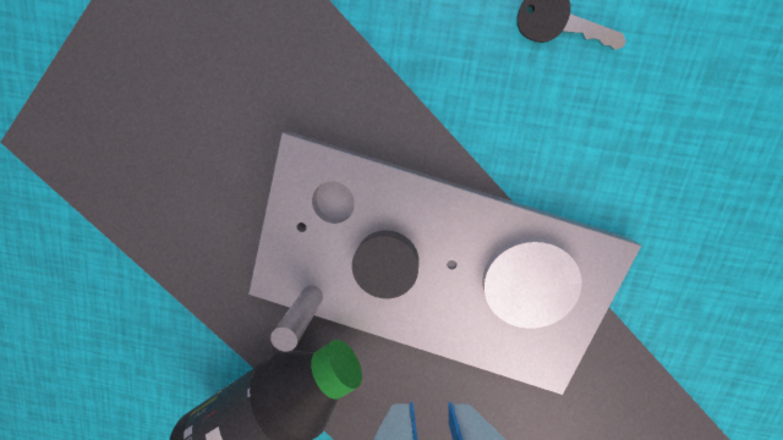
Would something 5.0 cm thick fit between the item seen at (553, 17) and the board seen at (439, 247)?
yes

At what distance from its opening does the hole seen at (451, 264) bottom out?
about 0.4 cm

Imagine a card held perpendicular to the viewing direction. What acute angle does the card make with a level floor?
about 17°

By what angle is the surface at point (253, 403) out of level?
about 40°

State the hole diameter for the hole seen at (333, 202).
about 2.4 cm

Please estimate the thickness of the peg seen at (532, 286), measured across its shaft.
about 5.1 cm

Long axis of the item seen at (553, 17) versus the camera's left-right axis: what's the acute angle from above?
about 20°

